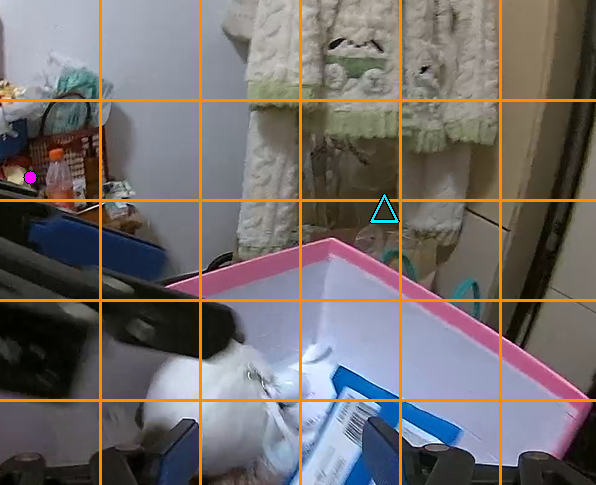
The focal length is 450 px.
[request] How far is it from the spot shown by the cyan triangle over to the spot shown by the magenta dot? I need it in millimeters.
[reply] Approximately 955 mm.
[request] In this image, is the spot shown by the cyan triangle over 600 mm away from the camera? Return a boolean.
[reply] True
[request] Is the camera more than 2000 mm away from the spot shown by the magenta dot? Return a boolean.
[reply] False
